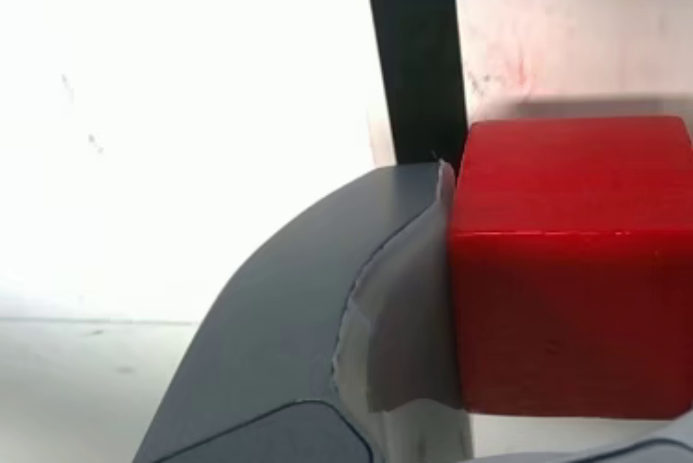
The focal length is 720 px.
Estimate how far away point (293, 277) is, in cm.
9.3
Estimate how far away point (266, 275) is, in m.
0.095
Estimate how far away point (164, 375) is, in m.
0.230
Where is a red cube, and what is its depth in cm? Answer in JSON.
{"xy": [581, 227], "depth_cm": 10.6}
